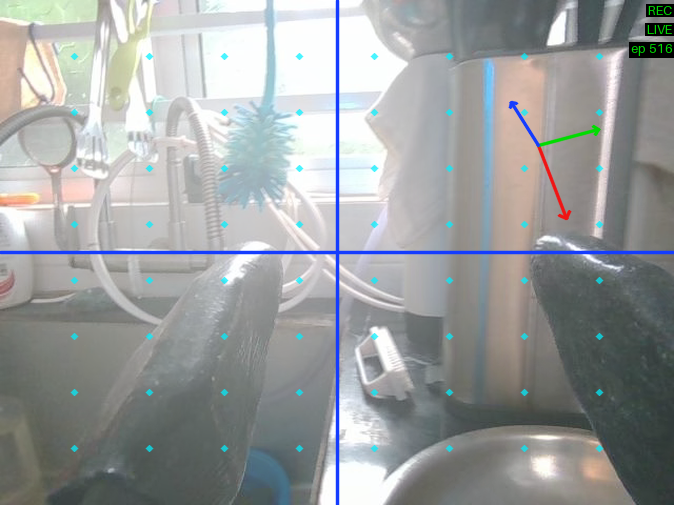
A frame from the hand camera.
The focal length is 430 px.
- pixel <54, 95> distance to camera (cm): 55.8
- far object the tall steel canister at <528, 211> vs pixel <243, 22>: pixel <243, 22>
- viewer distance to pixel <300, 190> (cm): 36.5
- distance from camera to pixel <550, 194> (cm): 24.8
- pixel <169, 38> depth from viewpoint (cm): 55.7
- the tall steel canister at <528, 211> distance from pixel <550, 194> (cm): 1.6
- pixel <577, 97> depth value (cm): 23.9
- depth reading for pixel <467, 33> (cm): 27.6
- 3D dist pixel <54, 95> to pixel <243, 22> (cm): 28.4
